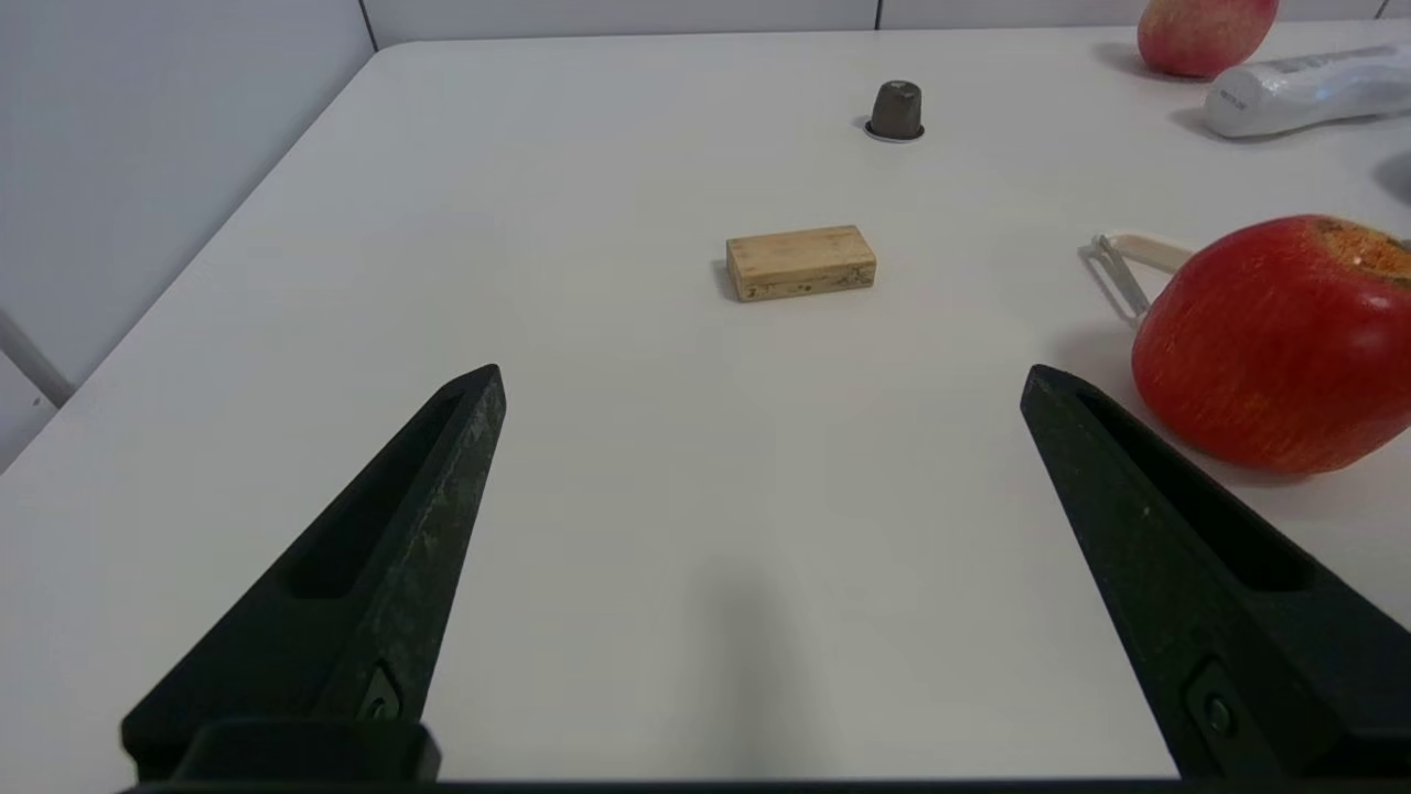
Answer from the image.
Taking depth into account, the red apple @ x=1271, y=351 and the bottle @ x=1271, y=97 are 28.3 cm apart.
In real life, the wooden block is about 6.3 cm long.
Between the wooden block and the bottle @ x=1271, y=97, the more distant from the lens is the bottle.
